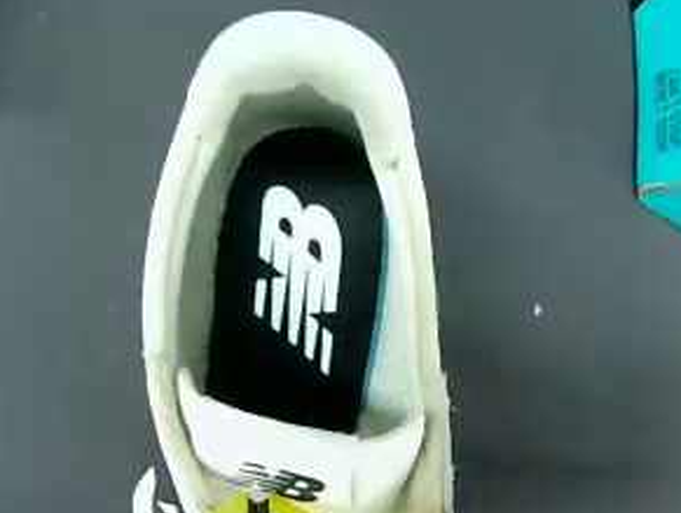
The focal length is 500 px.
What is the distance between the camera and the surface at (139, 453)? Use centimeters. About 19.2 cm
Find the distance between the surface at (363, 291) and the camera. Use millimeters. About 162 mm
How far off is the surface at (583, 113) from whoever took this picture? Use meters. About 0.237 m
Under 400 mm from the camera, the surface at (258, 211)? Yep
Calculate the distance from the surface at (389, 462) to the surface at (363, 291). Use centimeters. About 6.2 cm
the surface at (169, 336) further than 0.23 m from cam Nope
